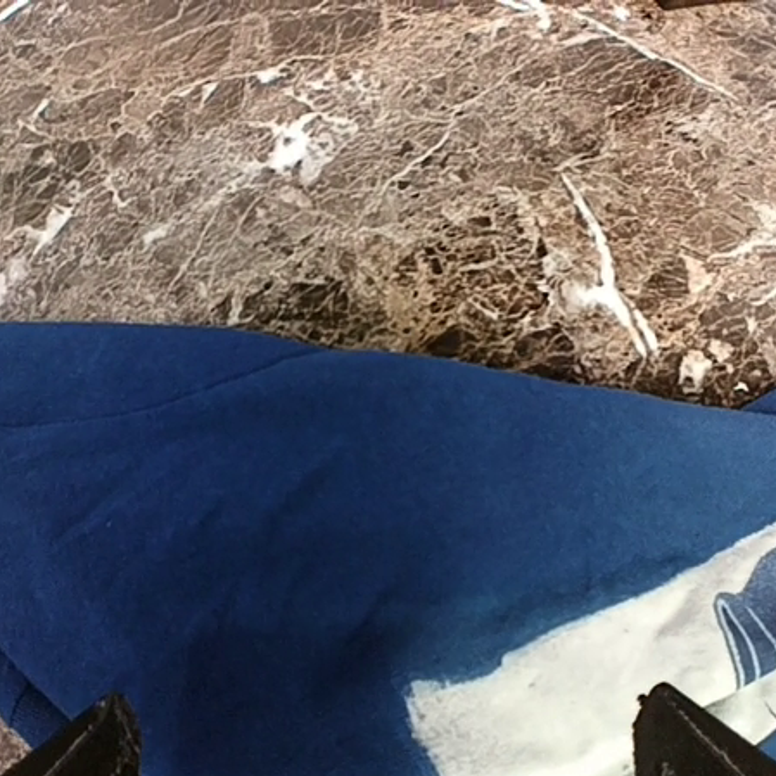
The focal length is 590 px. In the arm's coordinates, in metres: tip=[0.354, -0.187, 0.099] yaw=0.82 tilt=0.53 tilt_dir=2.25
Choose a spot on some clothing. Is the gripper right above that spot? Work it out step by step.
Clothing: pixel (381, 588)
Going straight down, the gripper lands at: (375, 669)
Gap right in the image ≈ 0.001 m
Gap up in the image ≈ 0.019 m
Image right, in the arm's axes = (cos(yaw), sin(yaw)) = (cos(0.82), sin(0.82)) = (0.682, 0.731)
Image up, in the arm's axes = (-sin(yaw), cos(yaw)) = (-0.731, 0.682)
Move = gap right · image right + gap up · image up = 0.001 · (0.682, 0.731) + 0.019 · (-0.731, 0.682) = (-0.013, 0.014) m
Target = tip + move = (0.354, -0.187) + (-0.013, 0.014) = (0.341, -0.173) m
Length of the move = √((-0.013)² + 0.014²) = 0.019 m
Lined up (within 0.02 m)? 0.019 < 0.02, so yes
